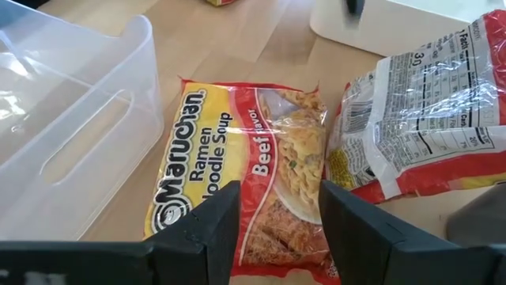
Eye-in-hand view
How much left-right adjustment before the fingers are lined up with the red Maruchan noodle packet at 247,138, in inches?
About 0.6 in to the left, I think.
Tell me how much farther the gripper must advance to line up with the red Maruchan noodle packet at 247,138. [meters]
It's 0.058 m.
